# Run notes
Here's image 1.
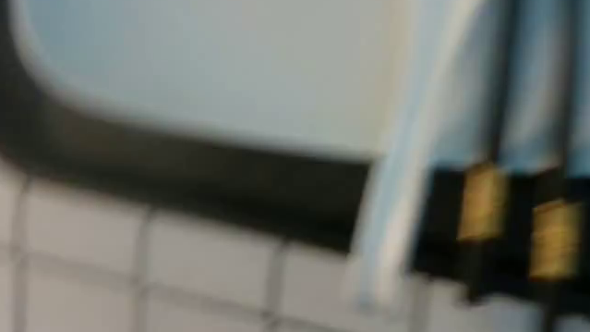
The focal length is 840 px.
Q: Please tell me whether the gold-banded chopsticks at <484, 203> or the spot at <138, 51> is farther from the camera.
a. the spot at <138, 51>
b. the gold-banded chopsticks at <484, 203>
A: a. the spot at <138, 51>
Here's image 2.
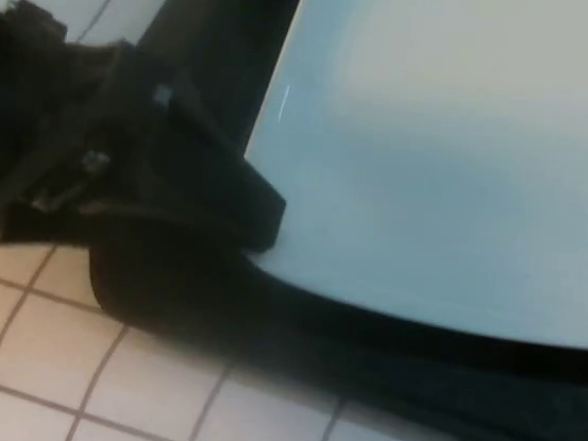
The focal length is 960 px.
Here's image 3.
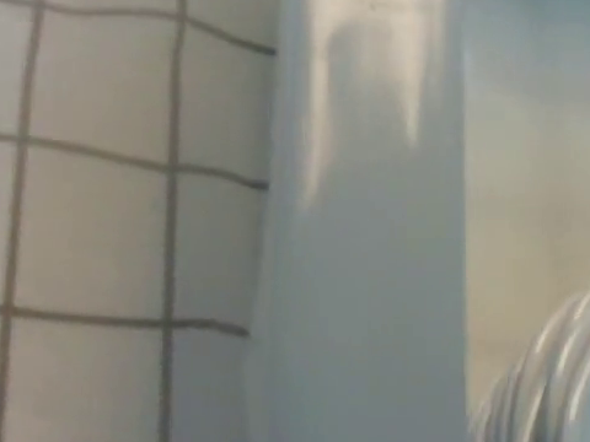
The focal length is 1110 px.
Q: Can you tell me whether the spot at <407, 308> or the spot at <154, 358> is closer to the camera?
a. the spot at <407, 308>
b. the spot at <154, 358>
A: a. the spot at <407, 308>
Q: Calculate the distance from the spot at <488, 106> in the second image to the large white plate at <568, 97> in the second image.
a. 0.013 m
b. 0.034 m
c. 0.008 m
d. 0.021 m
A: b. 0.034 m
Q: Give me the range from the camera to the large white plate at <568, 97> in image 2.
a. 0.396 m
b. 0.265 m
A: a. 0.396 m
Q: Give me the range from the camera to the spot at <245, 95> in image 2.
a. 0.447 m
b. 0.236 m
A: a. 0.447 m
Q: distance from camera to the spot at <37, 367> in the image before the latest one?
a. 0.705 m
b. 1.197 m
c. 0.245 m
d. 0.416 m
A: d. 0.416 m
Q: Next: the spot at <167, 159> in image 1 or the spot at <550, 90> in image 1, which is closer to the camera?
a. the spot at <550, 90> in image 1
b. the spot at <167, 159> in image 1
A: a. the spot at <550, 90> in image 1
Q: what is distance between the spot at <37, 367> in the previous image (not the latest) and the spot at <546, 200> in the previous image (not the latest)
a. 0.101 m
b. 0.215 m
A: b. 0.215 m
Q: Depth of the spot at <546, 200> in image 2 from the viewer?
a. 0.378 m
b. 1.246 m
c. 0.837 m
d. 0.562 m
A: a. 0.378 m
